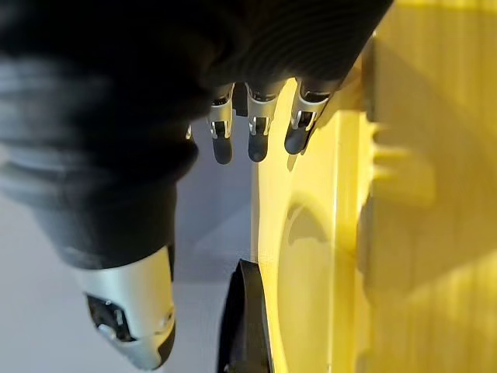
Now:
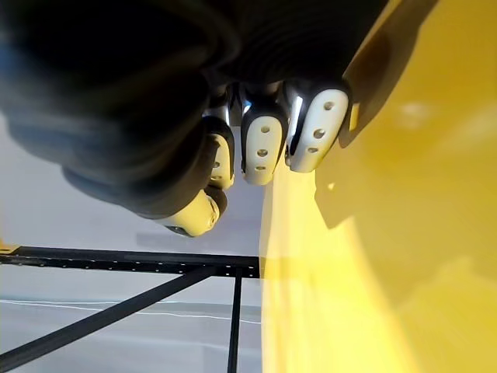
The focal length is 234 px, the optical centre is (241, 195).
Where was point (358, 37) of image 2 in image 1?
on the gripper
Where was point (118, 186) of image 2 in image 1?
on the gripper
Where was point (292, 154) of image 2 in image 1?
on the gripper
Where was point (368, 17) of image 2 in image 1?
on the gripper
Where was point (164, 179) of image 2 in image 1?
on the gripper
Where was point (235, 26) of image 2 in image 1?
on the gripper
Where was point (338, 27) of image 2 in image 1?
on the gripper
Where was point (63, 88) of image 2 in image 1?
on the gripper
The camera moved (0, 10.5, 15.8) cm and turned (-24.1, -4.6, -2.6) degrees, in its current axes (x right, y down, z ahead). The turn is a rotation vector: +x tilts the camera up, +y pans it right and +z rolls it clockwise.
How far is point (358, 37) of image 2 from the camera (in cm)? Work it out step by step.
Same point in image 1: it moves with the camera, so can't triangulate
Depth by eye ≈ 6.1 cm
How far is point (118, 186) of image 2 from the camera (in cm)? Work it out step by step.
Same point in image 1: it moves with the camera, so can't triangulate
Depth by eye ≈ 6.7 cm
